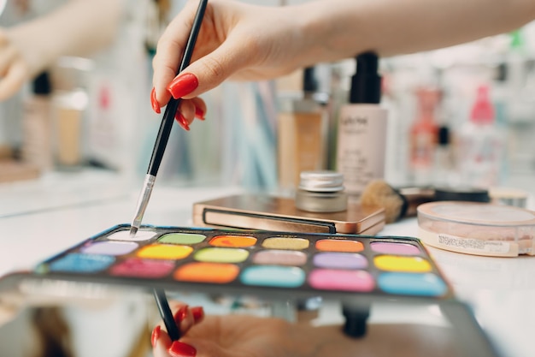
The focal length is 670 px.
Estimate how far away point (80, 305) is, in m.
0.322
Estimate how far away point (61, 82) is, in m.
0.674
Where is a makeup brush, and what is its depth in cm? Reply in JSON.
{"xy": [414, 197], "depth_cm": 49.6}
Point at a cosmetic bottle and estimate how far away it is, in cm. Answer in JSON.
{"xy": [361, 129], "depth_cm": 51.3}
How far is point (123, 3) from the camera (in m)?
0.632
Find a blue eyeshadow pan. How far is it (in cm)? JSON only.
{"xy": [82, 263], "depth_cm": 32.4}
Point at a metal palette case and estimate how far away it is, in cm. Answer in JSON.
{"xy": [284, 215], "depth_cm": 41.7}
